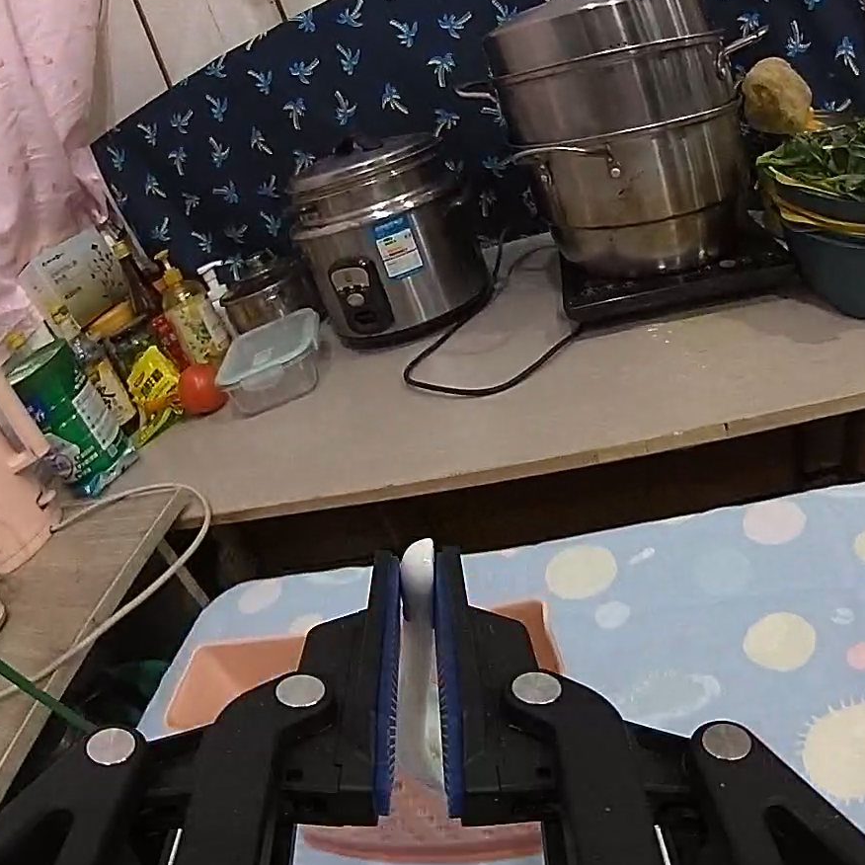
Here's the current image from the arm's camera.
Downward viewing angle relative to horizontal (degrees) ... 28
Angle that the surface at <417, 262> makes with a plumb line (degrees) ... 3
